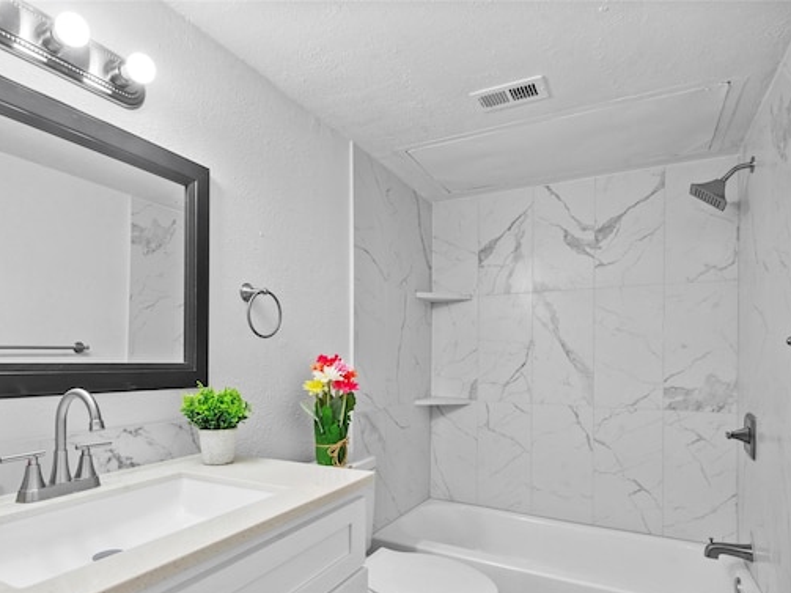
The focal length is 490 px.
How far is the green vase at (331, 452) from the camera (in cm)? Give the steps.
Edge pixels: (315, 452), (347, 452)
Physical size ~ 11.7 cm
Apparent size = 347 - 315 = 32 px
Depth = focal length * physical size / apparent size = 490 * 11.7 / 32 = 179.2 cm
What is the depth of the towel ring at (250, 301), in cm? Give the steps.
Edge pixels: (250, 283), (265, 339)
Physical size ~ 19.5 cm
Apparent size = sqrt((265 - 250)**2 + (339 - 283)**2) = 58 px
Depth = focal length * physical size / apparent size = 490 * 19.5 / 58 = 164.7 cm
